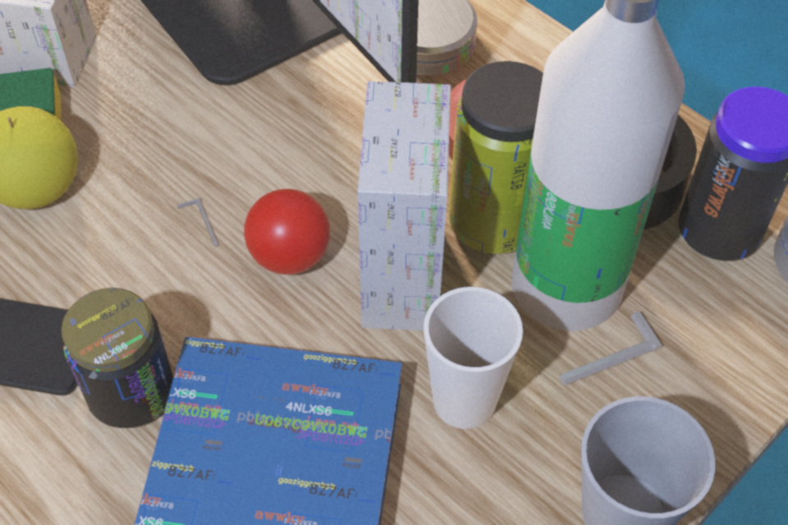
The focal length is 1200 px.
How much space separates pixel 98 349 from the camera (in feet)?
2.609

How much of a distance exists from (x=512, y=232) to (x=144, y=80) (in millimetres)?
365

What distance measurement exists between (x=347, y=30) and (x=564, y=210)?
0.259 m

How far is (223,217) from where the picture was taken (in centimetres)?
97.8

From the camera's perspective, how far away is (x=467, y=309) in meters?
0.833

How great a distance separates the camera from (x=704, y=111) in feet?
6.826

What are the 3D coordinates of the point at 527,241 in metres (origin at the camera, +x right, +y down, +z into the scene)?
(0.096, -0.015, 0.868)

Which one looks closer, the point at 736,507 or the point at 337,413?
the point at 337,413

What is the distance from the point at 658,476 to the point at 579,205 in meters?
0.198

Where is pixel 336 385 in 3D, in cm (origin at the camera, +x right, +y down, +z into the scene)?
(-4.1, 8.8, 85.5)

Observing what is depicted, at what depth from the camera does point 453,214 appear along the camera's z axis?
0.949 metres

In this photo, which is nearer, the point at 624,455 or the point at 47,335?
the point at 624,455

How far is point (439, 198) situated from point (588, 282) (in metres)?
0.150

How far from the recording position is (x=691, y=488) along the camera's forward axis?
30.84 inches

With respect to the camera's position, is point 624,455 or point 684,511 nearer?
point 684,511

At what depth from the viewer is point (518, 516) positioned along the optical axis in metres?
0.835

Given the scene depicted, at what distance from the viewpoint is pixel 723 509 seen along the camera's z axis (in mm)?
1668
